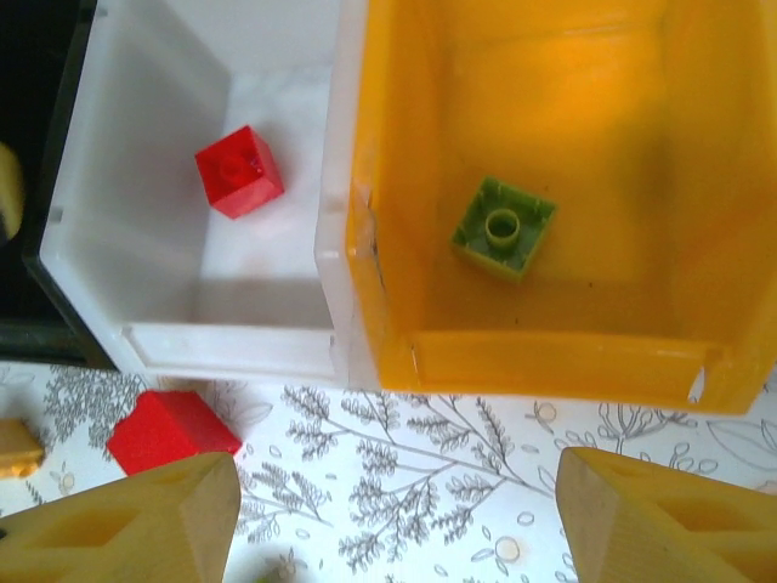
Input: To move the white bin located at (185, 290) farther from the middle of the picture, which way would it have to go, right or left?
Output: left
Input: To get the white bin located at (185, 290) out of the picture by the shortest sideways route, do I slide it left or right?
Output: left
